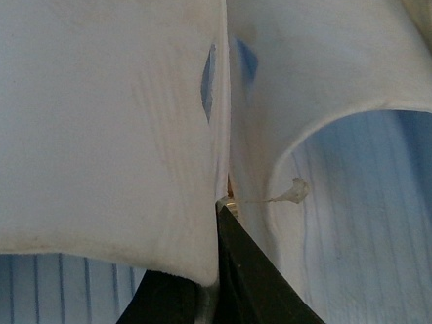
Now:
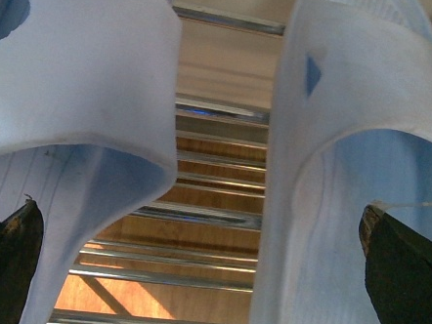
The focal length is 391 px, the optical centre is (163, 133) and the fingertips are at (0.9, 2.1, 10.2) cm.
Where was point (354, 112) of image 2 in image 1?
[308, 103]
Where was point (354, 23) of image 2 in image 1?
out of view
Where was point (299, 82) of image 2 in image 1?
[237, 78]
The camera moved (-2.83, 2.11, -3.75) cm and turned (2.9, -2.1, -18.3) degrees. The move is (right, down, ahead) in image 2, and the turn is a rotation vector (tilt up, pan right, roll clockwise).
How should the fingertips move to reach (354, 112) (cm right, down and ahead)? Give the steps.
Same point in image 1: (308, 103)
Lens distortion: small
Corrected for the turn = (308, 103) rotated by (-2.9, 2.1, 18.3) degrees = (323, 172)
Disparity in y = 172 − 112 = 60 px
Pixels from centre = 172 − 133 = 39 px
Depth = (focal length × move down − pixels from centre × move ahead) ÷ disparity = (391 × 2.11 − 39 × (-3.75)) ÷ 60 = (825.01 − (-146.25)) ÷ 60 = 971.26 ÷ 60 = 16.2 cm
Right of the camera = (x − centre x) × depth ÷ focal length = (354 − 163) × 16.2 ÷ 391 = 7.9 cm
Down from the camera = (y − centre y) × depth ÷ focal length = (112 − 133) × 16.2 ÷ 391 = -0.9 cm
Offset = (right, down, depth) − fingertips = (7.9, -0.9, 16.2) − (0.9, 2.1, 10.2) = (7.0, -3.0, 6.0) cm
Would closing now pinch that exact spot? no
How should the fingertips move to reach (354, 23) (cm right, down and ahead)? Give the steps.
Same point in image 1: out of view, so can't triangulate
Estimated depth ≈ 19.0 cm
Right of the camera = (x − centre x) × depth ÷ focal length = (354 − 163) × 19.0 ÷ 391 = 9.3 cm
Down from the camera = (y − centre y) × depth ÷ focal length = (23 − 133) × 19.0 ÷ 391 = -5.3 cm
Offset = (right, down, depth) − fingertips = (9.3, -5.3, 19.0) − (0.9, 2.1, 10.2) = (8.4, -7.4, 8.8) cm
Would closing now pinch that exact spot? no
